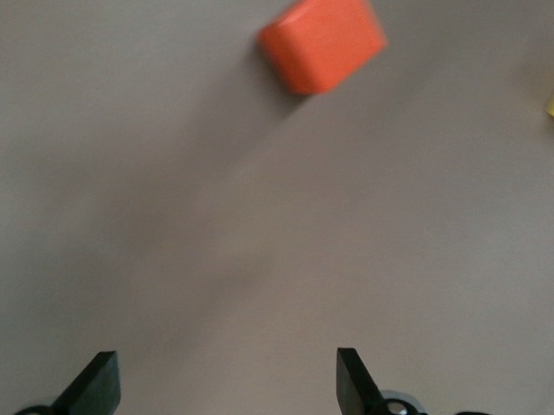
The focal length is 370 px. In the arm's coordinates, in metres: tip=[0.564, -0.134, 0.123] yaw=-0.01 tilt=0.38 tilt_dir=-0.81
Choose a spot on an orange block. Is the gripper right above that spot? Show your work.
Orange block: at (324, 36)
Going straight down, the gripper lands at: (193, 242)
Offset right in the image ~ 0.080 m
Offset up in the image ~ 0.138 m
Image right, in the arm's axes = (cos(yaw), sin(yaw)) = (cos(-0.01), sin(-0.01)) = (1.000, -0.010)
Image up, in the arm's axes = (-sin(yaw), cos(yaw)) = (0.010, 1.000)
Move = offset right * image right + offset up * image up = 0.080 * (1.000, -0.010) + 0.138 * (0.010, 1.000) = (0.081, 0.137) m
Goal = tip + move = (0.564, -0.134) + (0.081, 0.137) = (0.645, 0.003) m
Length of the move = sqrt(0.081**2 + 0.137**2) = 0.159 m
Lined up (within 0.02 m)? 0.159 >= 0.02, so no
